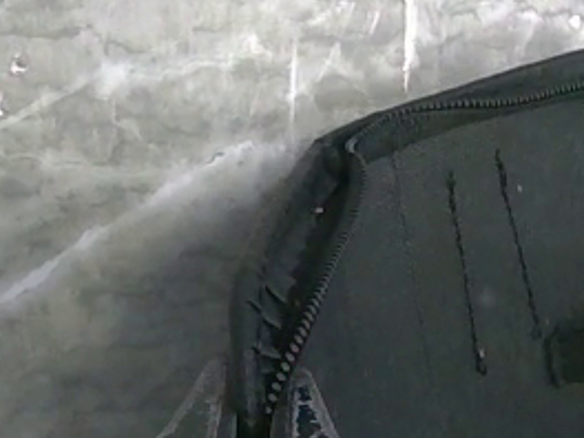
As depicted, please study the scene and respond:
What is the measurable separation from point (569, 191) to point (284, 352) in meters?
0.12

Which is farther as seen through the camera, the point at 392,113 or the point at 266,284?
the point at 392,113

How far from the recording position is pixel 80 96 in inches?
7.08

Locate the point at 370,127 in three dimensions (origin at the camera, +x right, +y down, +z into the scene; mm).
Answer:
(18, -20, 196)

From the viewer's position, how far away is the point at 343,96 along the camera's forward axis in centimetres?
21.9

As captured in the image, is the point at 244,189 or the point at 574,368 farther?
the point at 574,368

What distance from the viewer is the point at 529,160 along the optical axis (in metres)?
0.23

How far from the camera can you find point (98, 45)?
7.15 inches

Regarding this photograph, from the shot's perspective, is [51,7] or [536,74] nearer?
[51,7]

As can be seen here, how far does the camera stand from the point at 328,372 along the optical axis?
0.647 ft

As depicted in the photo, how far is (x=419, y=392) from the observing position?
214mm

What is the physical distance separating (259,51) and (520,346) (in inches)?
4.14

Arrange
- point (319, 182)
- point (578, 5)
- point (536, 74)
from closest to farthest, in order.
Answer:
1. point (319, 182)
2. point (536, 74)
3. point (578, 5)

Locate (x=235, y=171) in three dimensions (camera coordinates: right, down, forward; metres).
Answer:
(-0.013, -0.011, 0.202)

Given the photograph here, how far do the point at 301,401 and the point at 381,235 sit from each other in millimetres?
87

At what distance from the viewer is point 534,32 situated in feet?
0.85

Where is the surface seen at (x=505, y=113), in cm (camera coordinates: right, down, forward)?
(5.5, -2.7, 22.3)

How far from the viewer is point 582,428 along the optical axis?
0.25 m

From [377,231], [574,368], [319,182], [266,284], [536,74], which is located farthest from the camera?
[574,368]

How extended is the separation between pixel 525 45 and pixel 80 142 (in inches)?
5.55

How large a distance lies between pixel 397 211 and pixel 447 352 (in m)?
0.04

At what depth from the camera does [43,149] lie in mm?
175
